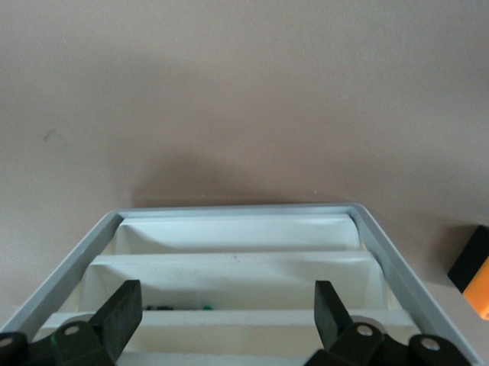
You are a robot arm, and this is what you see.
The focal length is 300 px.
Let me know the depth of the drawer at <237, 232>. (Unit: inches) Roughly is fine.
13 in
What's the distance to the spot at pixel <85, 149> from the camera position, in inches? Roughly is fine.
13 in
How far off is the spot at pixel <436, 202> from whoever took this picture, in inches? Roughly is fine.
13 in
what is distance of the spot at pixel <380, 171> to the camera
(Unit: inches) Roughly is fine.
12 in
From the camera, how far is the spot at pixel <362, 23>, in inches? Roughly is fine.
10 in
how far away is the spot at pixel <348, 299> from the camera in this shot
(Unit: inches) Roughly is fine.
10 in
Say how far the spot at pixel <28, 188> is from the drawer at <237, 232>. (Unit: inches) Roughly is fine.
10 in
